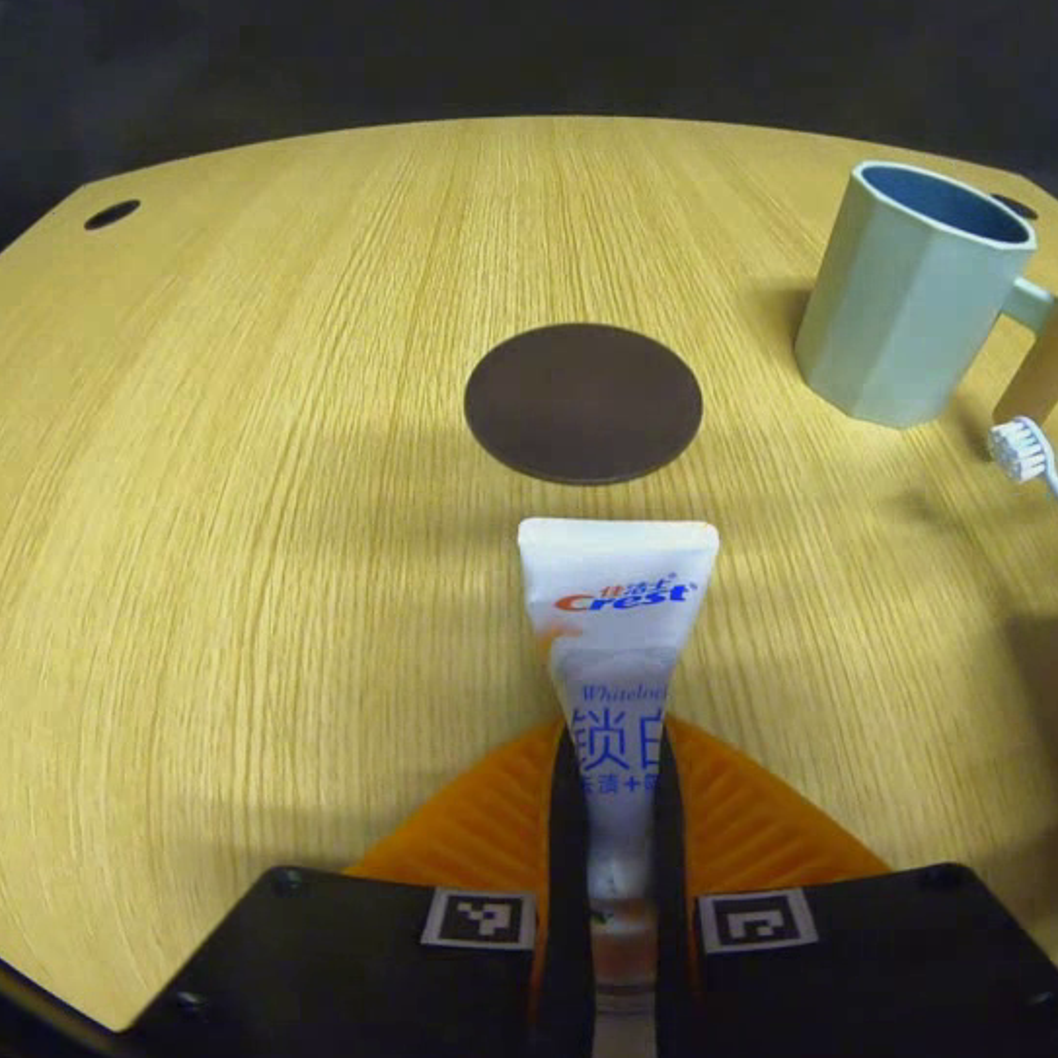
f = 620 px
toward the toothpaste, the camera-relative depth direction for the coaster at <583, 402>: closer
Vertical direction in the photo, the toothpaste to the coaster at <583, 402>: up.
